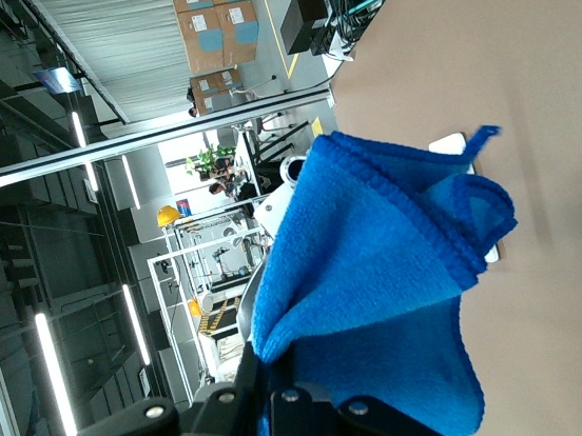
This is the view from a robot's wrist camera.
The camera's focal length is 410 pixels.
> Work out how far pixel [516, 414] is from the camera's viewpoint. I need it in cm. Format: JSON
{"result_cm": 80.9}
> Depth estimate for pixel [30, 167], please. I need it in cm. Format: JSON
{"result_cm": 117.2}
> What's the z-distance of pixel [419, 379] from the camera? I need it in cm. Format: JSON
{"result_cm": 16.5}
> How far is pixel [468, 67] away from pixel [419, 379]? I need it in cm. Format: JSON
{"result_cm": 63.1}
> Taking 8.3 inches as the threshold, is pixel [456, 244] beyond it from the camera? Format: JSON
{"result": false}
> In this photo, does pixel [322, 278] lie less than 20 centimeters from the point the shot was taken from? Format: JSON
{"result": true}
